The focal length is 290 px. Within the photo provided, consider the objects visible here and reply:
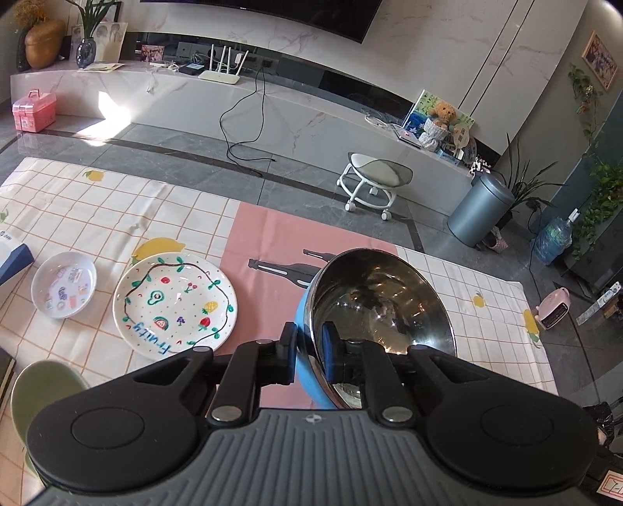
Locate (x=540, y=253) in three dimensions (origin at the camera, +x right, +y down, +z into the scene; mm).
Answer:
(1905, -53, 1879)

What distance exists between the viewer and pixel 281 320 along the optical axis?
1.117 ft

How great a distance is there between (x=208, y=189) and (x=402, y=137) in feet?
3.297

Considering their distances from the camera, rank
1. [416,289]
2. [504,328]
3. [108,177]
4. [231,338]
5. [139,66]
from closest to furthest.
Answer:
[416,289], [231,338], [108,177], [504,328], [139,66]

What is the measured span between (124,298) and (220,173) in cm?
99.2

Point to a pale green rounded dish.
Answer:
(43, 389)

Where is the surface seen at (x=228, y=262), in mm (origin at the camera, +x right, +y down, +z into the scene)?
(-109, 3, 369)

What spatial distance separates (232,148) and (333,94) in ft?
2.061

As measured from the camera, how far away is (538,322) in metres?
1.281

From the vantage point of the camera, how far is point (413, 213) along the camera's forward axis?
4.864 ft

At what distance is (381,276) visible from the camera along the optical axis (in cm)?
20.4

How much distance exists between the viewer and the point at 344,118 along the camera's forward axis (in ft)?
4.143

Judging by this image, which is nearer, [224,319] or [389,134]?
[224,319]

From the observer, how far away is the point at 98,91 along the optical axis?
1.030 metres

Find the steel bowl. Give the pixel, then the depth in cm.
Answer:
[383,307], 20.5 cm

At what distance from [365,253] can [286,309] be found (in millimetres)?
186

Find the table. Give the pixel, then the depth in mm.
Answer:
[97,202], 347 mm

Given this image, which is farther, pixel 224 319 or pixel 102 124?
pixel 102 124

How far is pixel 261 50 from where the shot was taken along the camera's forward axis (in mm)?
1188

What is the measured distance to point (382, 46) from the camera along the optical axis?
45.53 inches
